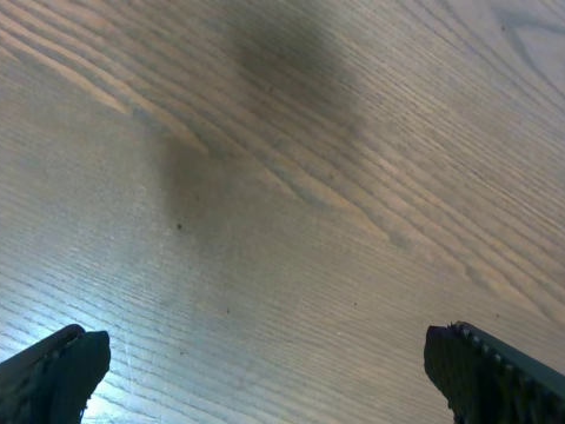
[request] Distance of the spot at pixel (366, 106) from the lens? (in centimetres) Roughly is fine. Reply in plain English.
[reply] Along the camera's viewing axis, the spot at pixel (366, 106) is 32 cm out.
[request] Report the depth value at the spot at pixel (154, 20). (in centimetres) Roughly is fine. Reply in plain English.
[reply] From the lens, the spot at pixel (154, 20) is about 27 cm away.
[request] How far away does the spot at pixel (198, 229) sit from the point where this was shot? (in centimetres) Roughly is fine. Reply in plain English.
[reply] The camera is separated from the spot at pixel (198, 229) by 27 cm.
